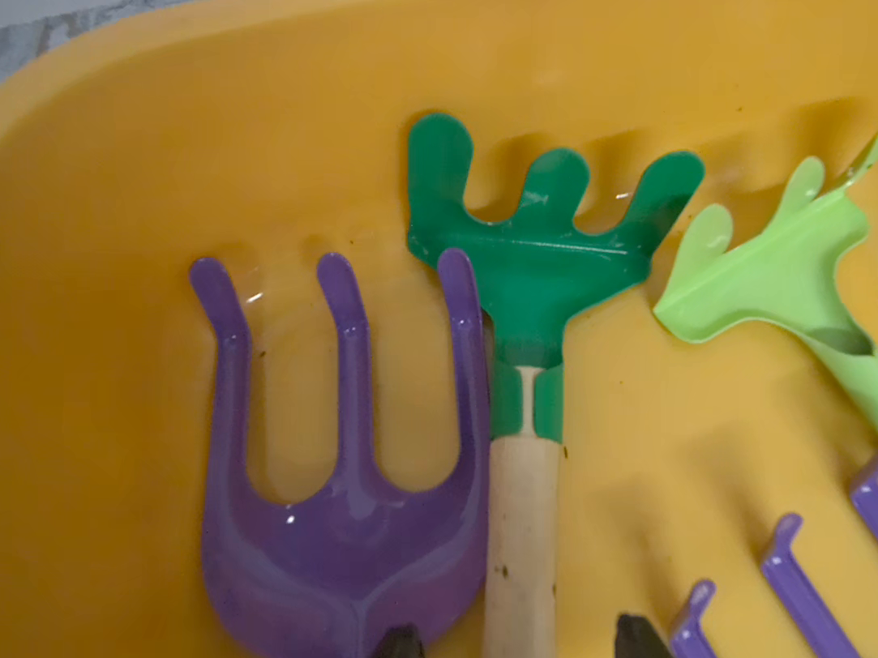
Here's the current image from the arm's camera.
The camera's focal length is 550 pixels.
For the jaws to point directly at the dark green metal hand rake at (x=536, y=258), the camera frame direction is up.
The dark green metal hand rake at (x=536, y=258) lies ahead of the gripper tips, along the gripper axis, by 7.6cm.
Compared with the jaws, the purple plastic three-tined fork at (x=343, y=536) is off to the left.
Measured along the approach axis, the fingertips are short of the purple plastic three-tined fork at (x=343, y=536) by 3.3cm.
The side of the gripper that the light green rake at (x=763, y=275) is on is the right.
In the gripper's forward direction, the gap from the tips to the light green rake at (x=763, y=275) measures 7.7cm.
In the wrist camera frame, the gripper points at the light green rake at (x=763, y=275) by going up.
